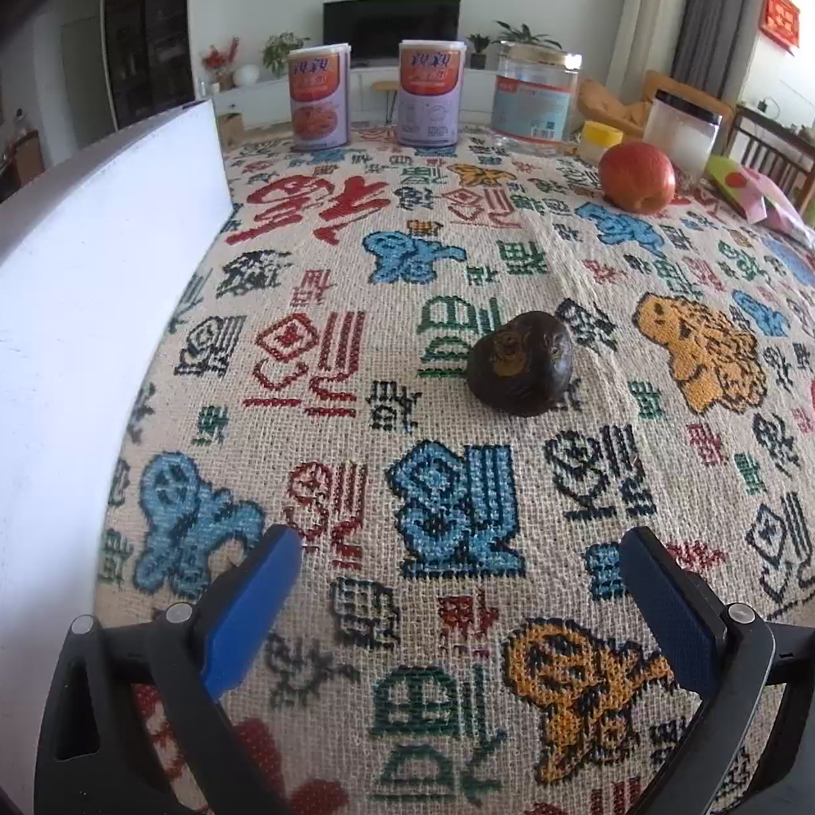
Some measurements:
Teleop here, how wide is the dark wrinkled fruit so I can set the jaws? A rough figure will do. Approximately 0.04 m.
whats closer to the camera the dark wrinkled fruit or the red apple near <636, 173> Closer: the dark wrinkled fruit
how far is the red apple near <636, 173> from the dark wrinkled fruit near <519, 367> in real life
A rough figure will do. Straight line: 0.24 m.
